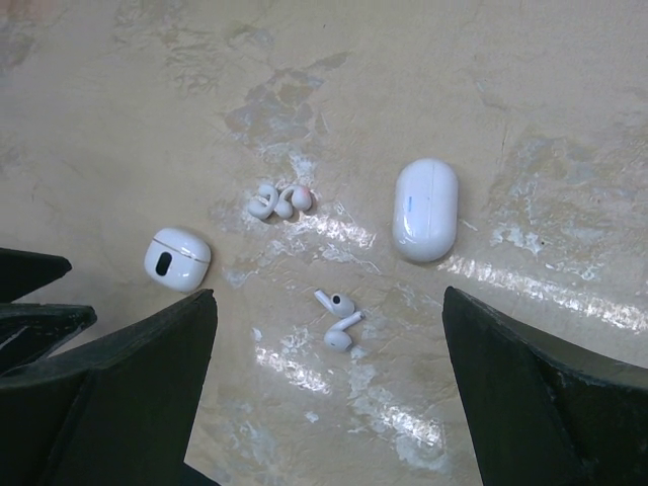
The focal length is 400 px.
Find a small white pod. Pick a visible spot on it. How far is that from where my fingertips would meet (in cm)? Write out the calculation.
Where the fingertips would meet: at (328, 297), depth ≈ 14.9 cm
Small white pod: at (426, 203), depth ≈ 24.6 cm
Forward = object depth - fingertip depth = 24.6 - 14.9 = 9.7 cm
Right of the fingertips ≈ 6.0 cm
Down from the fingertips ≈ -4.6 cm
Distance = √(forward² + right² + down²) = √(9.7² + 6.0² + (-4.6)²) = 12.3 cm
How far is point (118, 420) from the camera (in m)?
0.08
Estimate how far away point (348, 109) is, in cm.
30.4
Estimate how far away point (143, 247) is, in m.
0.34
